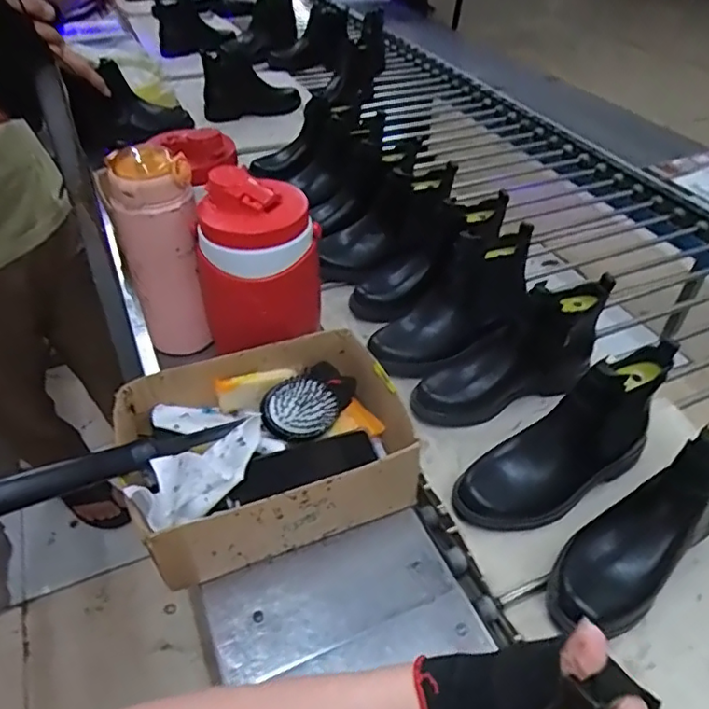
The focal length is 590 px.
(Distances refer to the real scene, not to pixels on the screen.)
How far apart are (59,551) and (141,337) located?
31.44 inches

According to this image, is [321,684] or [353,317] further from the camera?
[353,317]

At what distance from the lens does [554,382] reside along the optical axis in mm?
772

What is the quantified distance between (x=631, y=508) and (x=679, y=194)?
0.81 metres

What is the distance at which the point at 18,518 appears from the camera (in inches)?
54.97

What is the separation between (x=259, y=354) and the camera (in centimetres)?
67.4

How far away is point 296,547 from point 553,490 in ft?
0.92

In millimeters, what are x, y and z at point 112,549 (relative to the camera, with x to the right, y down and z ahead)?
(-570, 458, 1401)

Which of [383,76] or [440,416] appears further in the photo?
[383,76]

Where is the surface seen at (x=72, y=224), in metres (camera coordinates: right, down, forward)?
(-0.496, -0.229, 1.044)

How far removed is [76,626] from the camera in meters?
1.30

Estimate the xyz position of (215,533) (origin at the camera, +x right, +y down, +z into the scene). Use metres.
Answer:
(-0.124, 0.159, 0.529)

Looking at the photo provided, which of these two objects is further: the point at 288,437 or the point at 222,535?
the point at 288,437

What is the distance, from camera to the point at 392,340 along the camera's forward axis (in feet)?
2.74

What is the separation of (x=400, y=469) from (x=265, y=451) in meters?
0.15

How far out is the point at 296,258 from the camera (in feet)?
2.22

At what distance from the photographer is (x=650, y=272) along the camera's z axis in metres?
1.04

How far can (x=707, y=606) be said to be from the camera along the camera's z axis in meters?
0.59

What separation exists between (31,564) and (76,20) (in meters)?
1.48

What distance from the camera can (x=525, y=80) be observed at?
1689 millimetres

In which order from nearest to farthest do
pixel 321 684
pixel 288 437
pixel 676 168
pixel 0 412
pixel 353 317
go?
1. pixel 321 684
2. pixel 288 437
3. pixel 353 317
4. pixel 676 168
5. pixel 0 412

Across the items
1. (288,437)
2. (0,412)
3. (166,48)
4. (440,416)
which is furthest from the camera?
(166,48)

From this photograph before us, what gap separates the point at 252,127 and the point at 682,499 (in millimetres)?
1216
